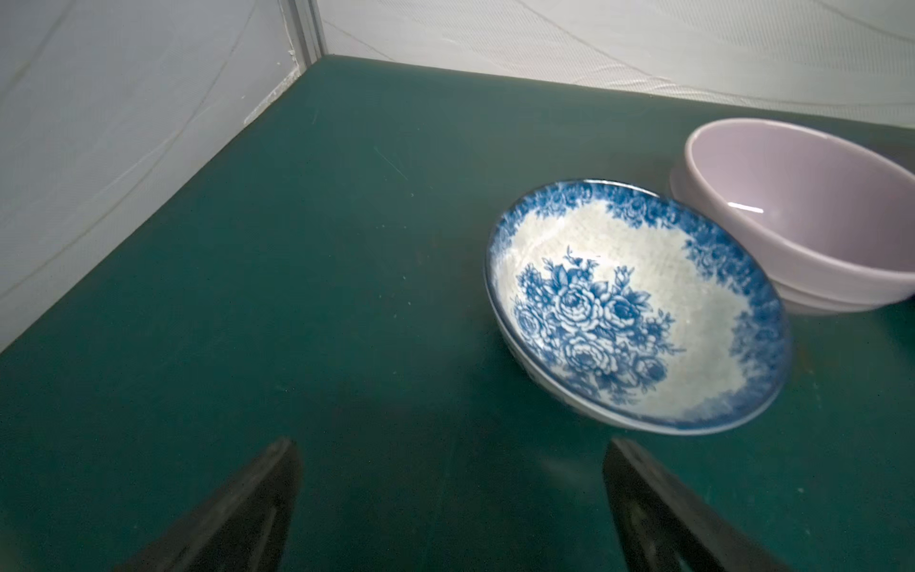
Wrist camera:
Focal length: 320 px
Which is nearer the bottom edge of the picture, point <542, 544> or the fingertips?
Point <542, 544> is closer to the bottom edge than the fingertips.
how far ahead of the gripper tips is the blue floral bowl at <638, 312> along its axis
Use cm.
Close to 7.6 centimeters.
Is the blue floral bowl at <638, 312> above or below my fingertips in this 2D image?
The blue floral bowl at <638, 312> appears above the fingertips in the 2D image.
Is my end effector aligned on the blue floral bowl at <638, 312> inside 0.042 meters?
no
